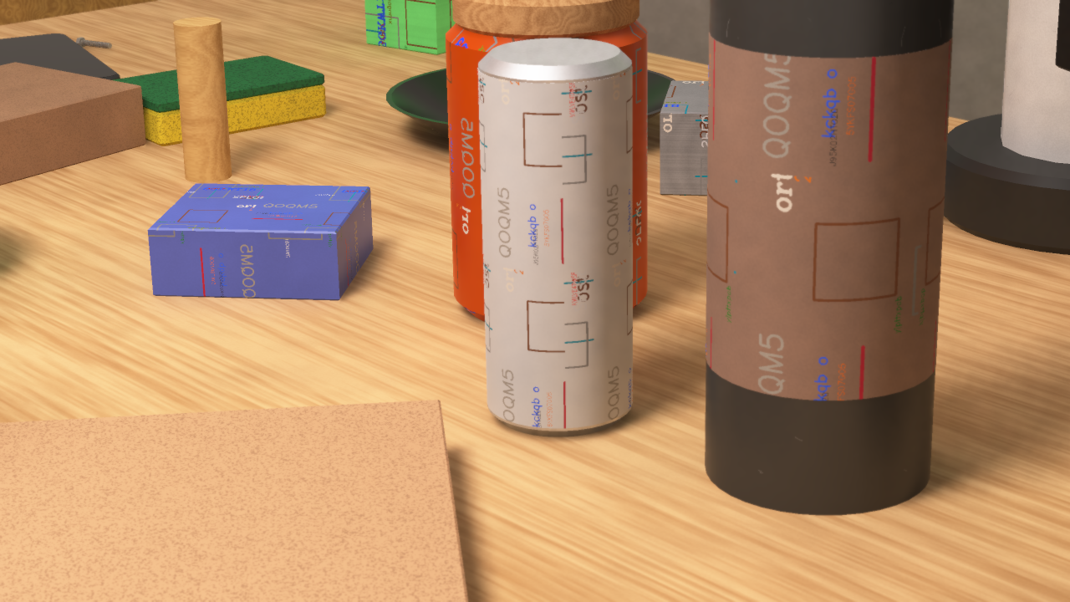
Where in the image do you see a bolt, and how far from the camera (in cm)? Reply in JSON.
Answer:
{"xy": [93, 43], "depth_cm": 135.5}

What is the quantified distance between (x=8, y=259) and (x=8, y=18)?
1.912 metres

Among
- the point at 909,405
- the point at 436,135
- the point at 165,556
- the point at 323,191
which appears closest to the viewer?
the point at 165,556

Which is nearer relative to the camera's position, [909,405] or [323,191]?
[909,405]

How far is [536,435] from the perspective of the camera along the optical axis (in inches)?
28.21

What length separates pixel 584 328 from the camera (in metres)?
0.699

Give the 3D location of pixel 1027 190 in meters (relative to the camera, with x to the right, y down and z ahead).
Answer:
(0.219, -0.049, 0.896)

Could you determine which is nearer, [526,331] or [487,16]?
[526,331]

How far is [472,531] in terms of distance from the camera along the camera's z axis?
2.113 feet

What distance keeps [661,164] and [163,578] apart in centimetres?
47.9

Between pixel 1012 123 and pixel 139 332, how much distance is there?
1.342ft

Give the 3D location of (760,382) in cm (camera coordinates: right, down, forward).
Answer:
(7.2, 2.6, 64.3)

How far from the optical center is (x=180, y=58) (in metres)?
1.019

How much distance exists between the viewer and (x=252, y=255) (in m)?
0.856

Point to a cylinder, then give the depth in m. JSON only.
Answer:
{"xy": [202, 99], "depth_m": 1.023}

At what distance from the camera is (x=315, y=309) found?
33.40 inches

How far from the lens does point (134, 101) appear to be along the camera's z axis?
1099mm

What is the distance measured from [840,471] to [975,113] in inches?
114.64

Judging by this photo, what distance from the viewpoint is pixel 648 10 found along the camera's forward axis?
347.4 cm
